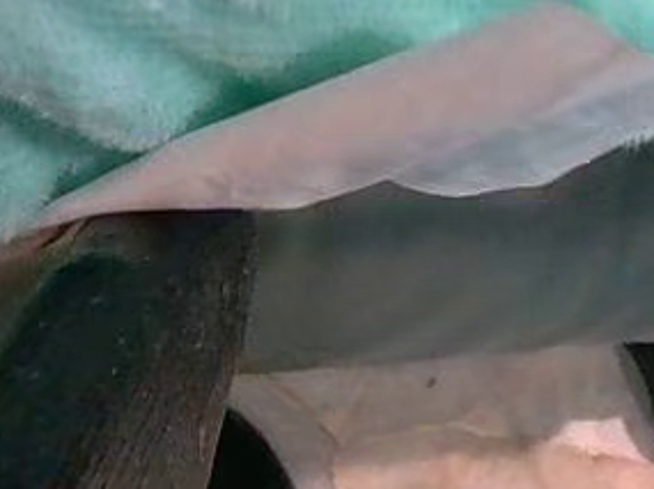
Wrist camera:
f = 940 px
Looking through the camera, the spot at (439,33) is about 90 mm away.
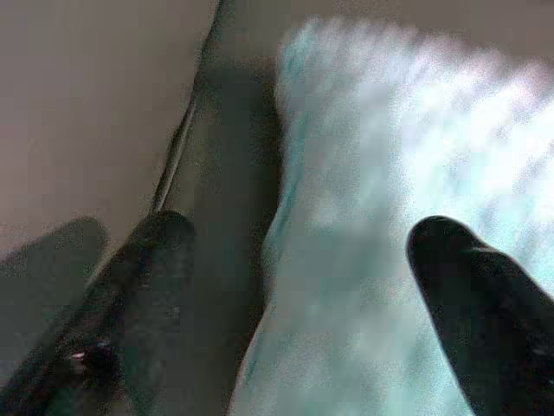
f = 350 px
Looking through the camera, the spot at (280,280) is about 142 mm away.
